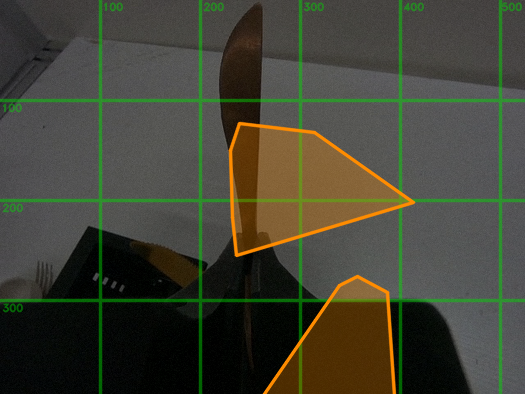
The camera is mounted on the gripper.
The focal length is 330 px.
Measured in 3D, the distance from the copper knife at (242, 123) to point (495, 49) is 429 millimeters.
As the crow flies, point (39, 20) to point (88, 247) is 615 millimeters.
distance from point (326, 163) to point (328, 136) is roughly 44 millimeters
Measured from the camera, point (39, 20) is 621 millimeters away.
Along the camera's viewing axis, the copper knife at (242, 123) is 121 millimeters out.
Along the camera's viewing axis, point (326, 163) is 402 millimeters out.
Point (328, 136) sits 422 millimeters from the camera.
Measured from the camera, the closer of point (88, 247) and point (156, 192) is point (88, 247).
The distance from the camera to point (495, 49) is 394 millimeters.
